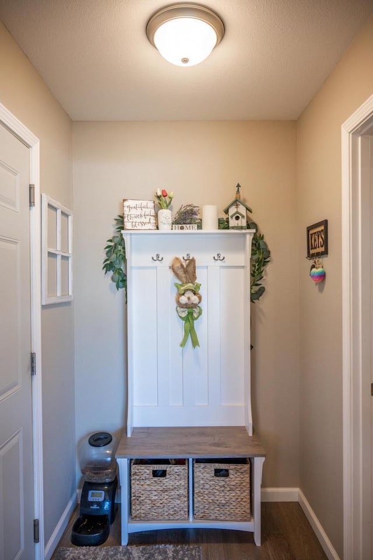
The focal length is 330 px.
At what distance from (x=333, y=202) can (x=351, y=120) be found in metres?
0.40

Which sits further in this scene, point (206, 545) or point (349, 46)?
point (206, 545)

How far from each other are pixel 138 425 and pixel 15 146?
5.73ft

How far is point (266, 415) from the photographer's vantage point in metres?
2.26

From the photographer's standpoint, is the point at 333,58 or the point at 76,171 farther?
the point at 76,171

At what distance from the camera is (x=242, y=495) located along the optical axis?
1898 mm

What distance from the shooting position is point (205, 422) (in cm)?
216

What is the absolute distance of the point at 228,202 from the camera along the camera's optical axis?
228 cm

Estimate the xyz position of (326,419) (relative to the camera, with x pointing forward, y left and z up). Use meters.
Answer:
(1.83, -0.78, -0.78)

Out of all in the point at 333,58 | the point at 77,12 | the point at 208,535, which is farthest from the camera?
the point at 208,535

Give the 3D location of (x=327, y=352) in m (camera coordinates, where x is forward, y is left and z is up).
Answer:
(1.82, -0.78, -0.40)

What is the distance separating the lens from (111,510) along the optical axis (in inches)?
79.4

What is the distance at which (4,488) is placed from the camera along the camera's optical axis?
138 cm

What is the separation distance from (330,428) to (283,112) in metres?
1.94

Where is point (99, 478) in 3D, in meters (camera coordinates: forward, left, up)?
(2.06, 0.54, -1.24)

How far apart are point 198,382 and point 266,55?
1881mm

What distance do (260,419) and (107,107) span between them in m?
2.29

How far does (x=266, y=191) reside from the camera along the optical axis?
2270mm

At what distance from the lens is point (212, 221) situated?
2.12 m

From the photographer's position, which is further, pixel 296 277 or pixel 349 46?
pixel 296 277

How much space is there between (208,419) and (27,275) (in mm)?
1426

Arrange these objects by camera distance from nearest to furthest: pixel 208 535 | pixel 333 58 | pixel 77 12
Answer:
pixel 77 12 < pixel 333 58 < pixel 208 535

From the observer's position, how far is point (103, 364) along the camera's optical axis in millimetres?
2260
